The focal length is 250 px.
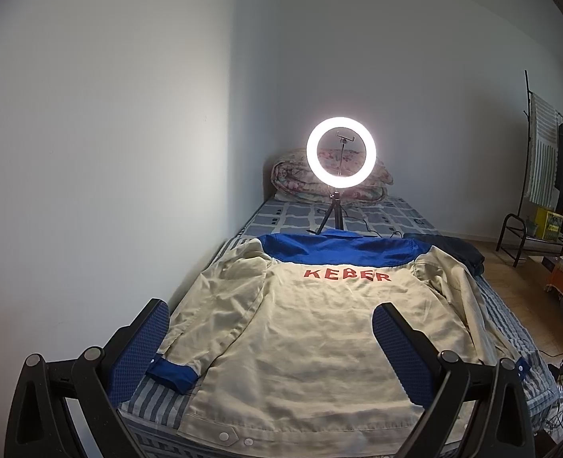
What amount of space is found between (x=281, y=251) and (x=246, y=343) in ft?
1.300

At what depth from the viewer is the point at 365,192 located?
1475mm

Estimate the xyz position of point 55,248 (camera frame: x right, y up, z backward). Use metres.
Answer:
(-0.306, -0.024, -0.228)

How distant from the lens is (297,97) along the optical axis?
172.8cm

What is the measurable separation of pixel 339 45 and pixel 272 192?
4.435 feet

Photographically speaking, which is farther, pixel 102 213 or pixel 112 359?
pixel 102 213

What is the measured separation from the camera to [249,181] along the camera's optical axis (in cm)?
119.1

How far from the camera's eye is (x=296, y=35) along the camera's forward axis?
1.541 meters

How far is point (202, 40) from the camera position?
554mm

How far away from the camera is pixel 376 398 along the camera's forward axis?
32.0cm

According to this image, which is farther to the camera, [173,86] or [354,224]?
[354,224]

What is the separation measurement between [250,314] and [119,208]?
1.180ft

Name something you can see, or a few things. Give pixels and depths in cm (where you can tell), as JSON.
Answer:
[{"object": "striped bed", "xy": [157, 399], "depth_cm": 29.8}, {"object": "cream work jacket", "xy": [299, 339], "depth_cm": 46.7}, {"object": "lit ring light", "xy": [341, 152]}]

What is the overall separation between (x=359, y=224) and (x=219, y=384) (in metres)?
1.047

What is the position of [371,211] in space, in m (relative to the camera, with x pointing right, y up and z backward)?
(0.546, 0.106, -1.424)

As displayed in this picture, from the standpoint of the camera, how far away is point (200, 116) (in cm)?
63.3

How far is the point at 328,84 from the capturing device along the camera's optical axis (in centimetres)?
167.0

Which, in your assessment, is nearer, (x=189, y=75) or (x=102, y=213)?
(x=102, y=213)
